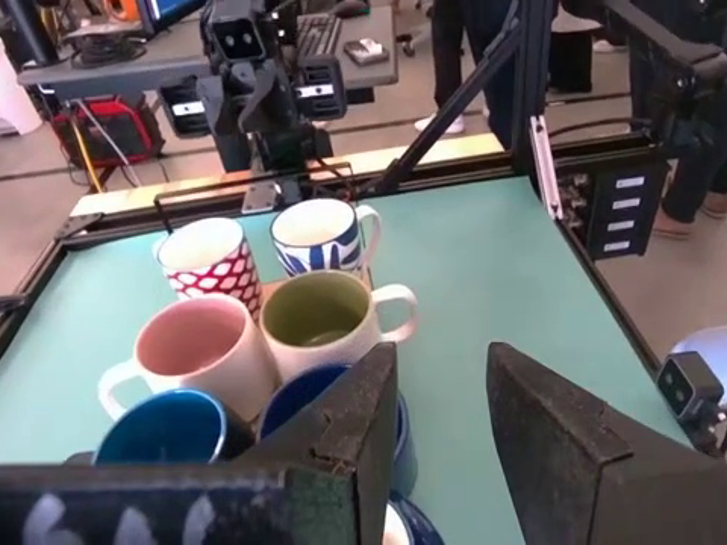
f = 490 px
The distance from the camera to pixel (503, 43) is sixty-four centimetres.
The estimated depth of pixel (724, 212) from the camera is one hundred eighty centimetres.
The direct distance between pixel (499, 90) and pixel (171, 43) works out to seventy-seven centimetres.
The actual distance between pixel (503, 43) and pixel (458, 208) is close to twenty-three centimetres.
The range from the camera to pixel (44, 140) is three hundred fifty-three centimetres.
Seen from the camera, of pixel (499, 90) and pixel (614, 67) the further one is pixel (614, 67).
Measured in 3D, the distance from pixel (724, 212) to pixel (44, 140) is four hundred five centimetres.
